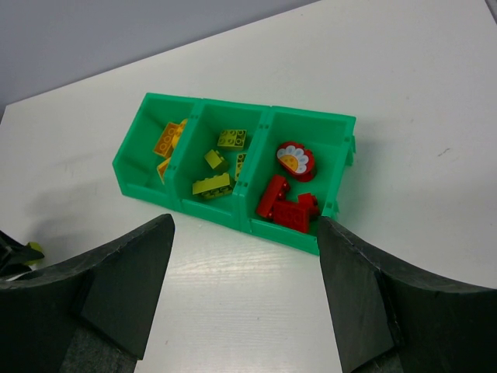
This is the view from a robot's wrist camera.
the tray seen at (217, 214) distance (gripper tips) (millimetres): 298
